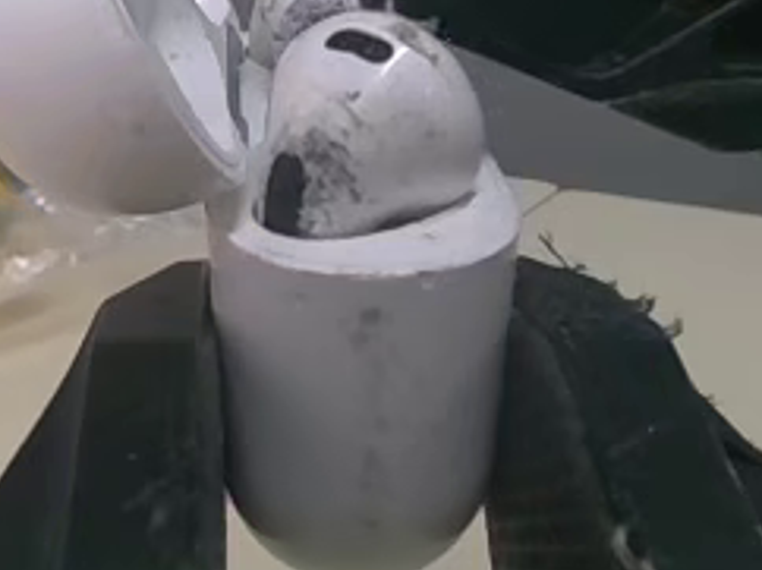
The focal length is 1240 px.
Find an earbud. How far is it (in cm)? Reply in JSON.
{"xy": [376, 121], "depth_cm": 7.2}
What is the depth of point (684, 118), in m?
0.10
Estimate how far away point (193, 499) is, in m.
0.07
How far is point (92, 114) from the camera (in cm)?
7.2
